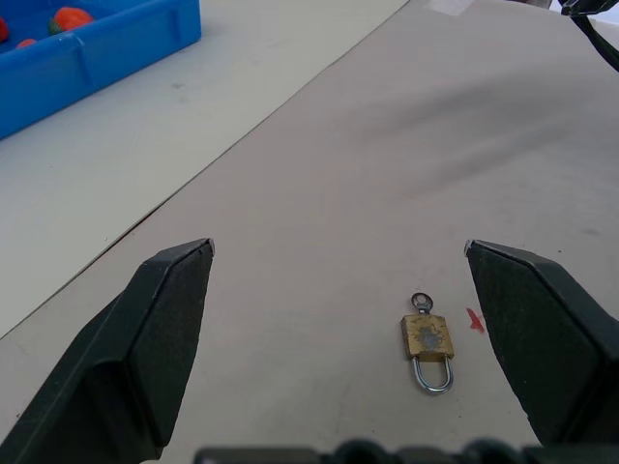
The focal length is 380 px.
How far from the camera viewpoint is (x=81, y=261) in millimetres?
229

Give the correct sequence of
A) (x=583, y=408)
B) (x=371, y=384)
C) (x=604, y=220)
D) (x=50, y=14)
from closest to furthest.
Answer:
1. (x=583, y=408)
2. (x=371, y=384)
3. (x=604, y=220)
4. (x=50, y=14)

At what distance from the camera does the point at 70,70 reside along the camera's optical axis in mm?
329

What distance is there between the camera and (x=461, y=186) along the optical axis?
279mm

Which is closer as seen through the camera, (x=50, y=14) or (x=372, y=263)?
(x=372, y=263)

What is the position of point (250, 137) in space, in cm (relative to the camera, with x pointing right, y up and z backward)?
(-5.0, 8.1, -32.1)

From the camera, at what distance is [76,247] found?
0.237 metres

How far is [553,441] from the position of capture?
6.9cm

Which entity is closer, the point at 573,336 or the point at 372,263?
the point at 573,336

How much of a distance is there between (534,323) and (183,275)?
0.073 meters

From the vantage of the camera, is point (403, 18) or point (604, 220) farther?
point (403, 18)

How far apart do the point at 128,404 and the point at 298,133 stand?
287 mm

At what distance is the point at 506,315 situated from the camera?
8.6 cm

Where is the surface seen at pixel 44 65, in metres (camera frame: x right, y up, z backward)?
(-0.217, 0.139, -0.309)

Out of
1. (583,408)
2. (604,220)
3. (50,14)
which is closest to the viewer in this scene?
(583,408)

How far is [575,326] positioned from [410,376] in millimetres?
129

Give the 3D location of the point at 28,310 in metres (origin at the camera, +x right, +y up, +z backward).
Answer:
(-0.153, -0.042, -0.205)

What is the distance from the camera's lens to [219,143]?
31.4cm

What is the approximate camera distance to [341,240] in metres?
0.241

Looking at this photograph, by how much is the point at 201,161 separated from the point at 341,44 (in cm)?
26.0

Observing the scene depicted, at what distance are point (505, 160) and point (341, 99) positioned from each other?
15.8 centimetres

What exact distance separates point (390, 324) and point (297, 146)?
170mm

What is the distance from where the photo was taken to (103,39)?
342 millimetres
